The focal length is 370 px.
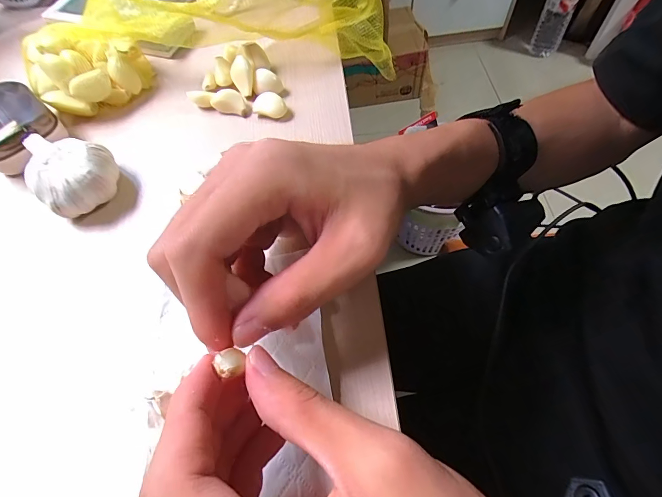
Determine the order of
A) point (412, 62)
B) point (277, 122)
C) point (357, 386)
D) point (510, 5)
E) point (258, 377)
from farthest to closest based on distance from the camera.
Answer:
point (510, 5) → point (412, 62) → point (277, 122) → point (357, 386) → point (258, 377)

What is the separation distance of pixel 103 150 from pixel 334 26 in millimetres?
203

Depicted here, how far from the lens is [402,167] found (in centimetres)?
18.0

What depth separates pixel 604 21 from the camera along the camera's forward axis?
4.577ft

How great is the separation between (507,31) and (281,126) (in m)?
1.73

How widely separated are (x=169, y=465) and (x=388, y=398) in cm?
10.0

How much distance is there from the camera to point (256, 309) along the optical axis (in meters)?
0.13

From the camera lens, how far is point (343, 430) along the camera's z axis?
0.12 meters

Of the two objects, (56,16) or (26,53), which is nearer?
(26,53)

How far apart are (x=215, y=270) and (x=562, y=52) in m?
1.92

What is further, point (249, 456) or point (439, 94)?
point (439, 94)

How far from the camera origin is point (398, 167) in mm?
178

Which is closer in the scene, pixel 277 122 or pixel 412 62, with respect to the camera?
pixel 277 122

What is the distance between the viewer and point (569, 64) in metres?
1.53

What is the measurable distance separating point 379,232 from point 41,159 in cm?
20.0

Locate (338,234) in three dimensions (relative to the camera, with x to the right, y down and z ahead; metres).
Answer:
(0.003, -0.006, 0.140)

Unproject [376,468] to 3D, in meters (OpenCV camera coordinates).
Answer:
(0.013, 0.065, 0.108)

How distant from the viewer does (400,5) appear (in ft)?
4.78

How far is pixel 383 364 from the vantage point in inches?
6.86

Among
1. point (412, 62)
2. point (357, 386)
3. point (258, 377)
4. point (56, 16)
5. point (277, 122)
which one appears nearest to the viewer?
point (258, 377)

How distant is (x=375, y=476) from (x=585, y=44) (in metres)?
1.99

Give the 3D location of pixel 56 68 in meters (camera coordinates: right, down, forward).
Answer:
(-0.185, -0.121, 0.247)

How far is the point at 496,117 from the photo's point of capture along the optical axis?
9.12 inches
